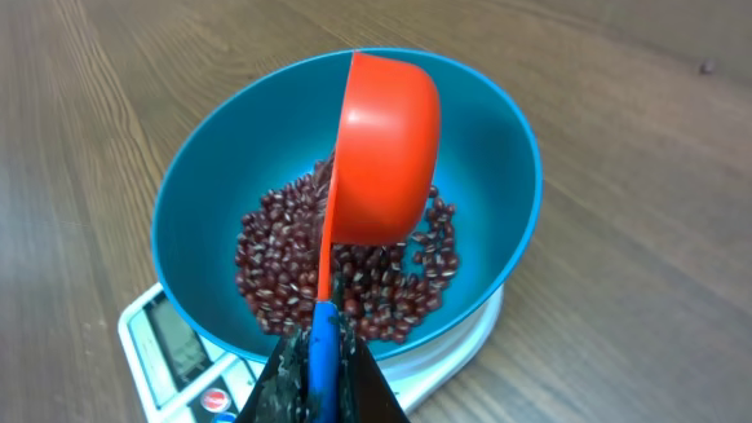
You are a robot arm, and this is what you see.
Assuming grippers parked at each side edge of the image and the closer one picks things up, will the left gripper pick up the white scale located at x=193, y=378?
yes

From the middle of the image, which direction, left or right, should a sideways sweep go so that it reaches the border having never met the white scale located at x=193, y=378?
right

